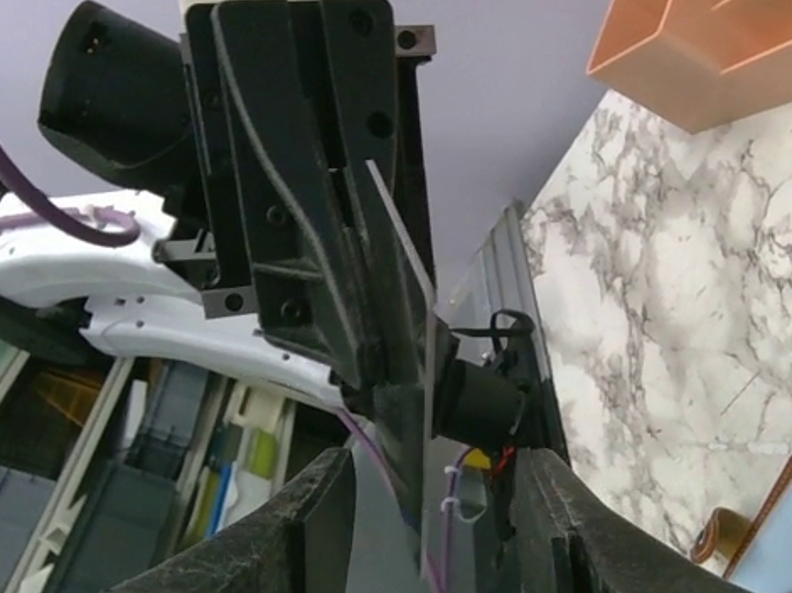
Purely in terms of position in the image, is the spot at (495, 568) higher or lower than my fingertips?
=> lower
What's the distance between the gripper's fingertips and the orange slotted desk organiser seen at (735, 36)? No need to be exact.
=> 375 mm
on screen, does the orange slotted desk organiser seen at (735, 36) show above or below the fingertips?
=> above
